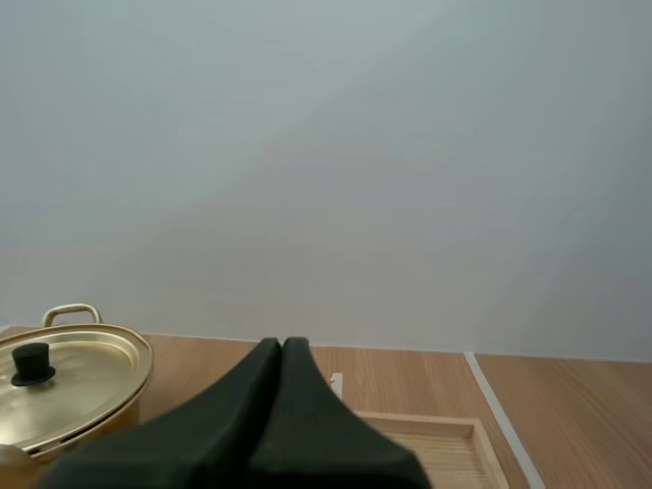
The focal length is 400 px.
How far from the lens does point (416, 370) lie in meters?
0.459

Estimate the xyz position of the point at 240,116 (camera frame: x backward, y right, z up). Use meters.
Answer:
(-0.430, -0.096, 0.144)

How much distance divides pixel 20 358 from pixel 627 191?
0.592 meters

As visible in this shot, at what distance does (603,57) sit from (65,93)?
57.0 cm

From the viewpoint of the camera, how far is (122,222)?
0.475m

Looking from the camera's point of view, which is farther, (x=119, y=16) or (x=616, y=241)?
(x=616, y=241)

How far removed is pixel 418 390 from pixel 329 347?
126 mm

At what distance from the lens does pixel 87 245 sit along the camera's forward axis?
1.596 feet

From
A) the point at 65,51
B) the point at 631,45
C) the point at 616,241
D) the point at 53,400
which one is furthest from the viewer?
the point at 616,241

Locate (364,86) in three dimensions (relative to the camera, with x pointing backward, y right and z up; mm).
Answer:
(-414, 37, 171)

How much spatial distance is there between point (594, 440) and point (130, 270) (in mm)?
531

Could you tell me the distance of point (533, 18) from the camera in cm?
38.8

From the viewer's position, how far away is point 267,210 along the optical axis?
0.459 meters

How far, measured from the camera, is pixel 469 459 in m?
0.322

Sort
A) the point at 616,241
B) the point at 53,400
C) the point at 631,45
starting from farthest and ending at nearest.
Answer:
the point at 616,241 > the point at 631,45 > the point at 53,400

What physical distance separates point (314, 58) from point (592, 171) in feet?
1.063

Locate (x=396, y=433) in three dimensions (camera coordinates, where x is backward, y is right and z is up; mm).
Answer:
(-348, 60, -164)

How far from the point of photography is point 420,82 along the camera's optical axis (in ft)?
1.344

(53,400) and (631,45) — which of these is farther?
(631,45)

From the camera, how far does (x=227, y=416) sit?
0.215ft

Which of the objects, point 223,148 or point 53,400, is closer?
point 53,400

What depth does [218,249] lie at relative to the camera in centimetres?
47.7

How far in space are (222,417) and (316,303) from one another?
0.427 meters
